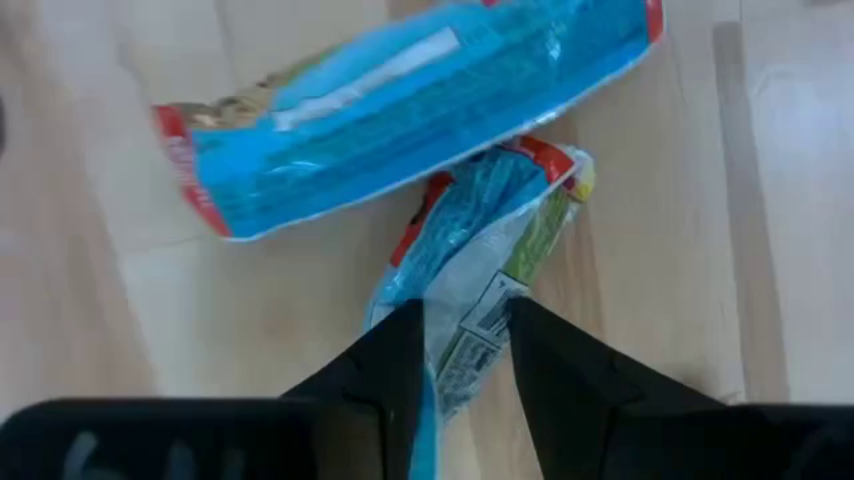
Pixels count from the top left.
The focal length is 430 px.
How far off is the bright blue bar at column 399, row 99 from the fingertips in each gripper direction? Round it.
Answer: Left: 0.02 meters; up: 0.05 meters; back: 0.00 meters.
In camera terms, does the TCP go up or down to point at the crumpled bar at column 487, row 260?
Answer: Up.
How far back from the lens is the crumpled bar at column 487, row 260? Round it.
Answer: 0.10 meters.
